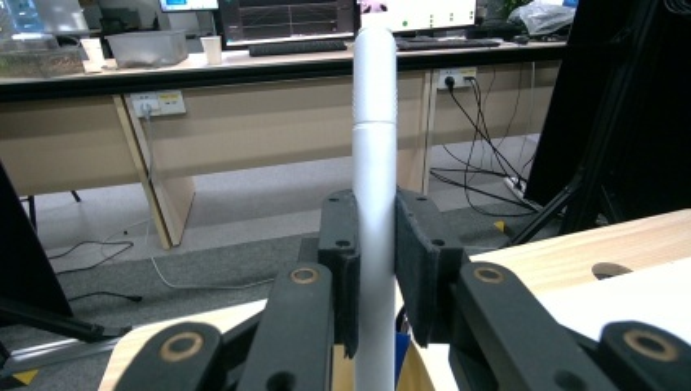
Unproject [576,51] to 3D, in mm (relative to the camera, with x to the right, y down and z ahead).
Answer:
(708, -444, 1074)

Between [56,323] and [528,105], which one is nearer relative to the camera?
[56,323]

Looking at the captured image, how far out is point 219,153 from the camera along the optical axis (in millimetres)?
1525

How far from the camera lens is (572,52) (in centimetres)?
107.4

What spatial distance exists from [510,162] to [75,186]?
2074mm

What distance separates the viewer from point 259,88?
1.420 m

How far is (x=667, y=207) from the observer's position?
111.7 cm

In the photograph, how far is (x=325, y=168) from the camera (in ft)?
7.769

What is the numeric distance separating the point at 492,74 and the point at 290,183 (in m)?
1.272

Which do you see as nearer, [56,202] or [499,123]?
[499,123]

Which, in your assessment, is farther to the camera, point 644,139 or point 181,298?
point 181,298

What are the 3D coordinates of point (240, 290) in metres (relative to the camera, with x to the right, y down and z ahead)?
(-0.416, 0.377, 1.403)

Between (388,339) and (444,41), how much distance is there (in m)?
1.842

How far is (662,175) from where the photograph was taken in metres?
1.108

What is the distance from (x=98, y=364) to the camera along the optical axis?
1.139 m

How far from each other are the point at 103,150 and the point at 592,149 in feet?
6.105

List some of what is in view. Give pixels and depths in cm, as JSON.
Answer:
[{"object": "white pen", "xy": [375, 147], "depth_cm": 10.4}]

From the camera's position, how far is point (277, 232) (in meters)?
1.744
